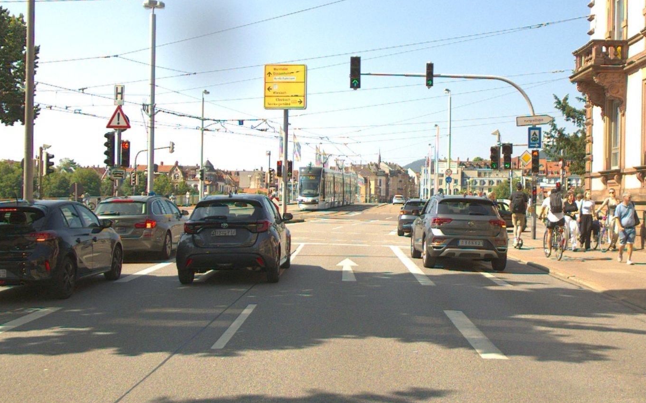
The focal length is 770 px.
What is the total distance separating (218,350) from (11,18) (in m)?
40.7

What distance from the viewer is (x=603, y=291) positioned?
12977 mm

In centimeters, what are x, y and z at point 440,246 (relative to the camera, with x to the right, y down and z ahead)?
(244, 88, 1593)

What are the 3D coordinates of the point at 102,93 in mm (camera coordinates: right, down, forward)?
(-7161, -3326, 25214)

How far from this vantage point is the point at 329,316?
9677mm

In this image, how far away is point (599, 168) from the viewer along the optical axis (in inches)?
1061

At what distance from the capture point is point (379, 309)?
1030cm

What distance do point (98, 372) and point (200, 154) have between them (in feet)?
218

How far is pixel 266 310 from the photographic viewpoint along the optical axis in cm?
1013

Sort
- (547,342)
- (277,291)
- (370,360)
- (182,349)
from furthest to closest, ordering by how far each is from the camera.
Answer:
(277,291) > (547,342) > (182,349) > (370,360)

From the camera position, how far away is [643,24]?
23.1 m

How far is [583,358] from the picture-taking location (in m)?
7.44

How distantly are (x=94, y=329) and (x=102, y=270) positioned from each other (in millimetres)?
4562

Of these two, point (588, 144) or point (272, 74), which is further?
point (272, 74)

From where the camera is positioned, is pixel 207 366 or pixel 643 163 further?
pixel 643 163

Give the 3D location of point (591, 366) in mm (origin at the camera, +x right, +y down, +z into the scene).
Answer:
(2485, 1455, 7049)

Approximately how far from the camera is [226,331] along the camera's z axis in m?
8.63

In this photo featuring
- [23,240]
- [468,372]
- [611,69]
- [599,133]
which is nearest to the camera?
[468,372]

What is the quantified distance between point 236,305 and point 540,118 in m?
20.6

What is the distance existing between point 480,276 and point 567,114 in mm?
21584

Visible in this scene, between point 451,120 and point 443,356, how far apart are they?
6396 cm

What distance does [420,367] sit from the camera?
6.83 metres

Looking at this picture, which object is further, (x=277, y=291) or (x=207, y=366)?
(x=277, y=291)
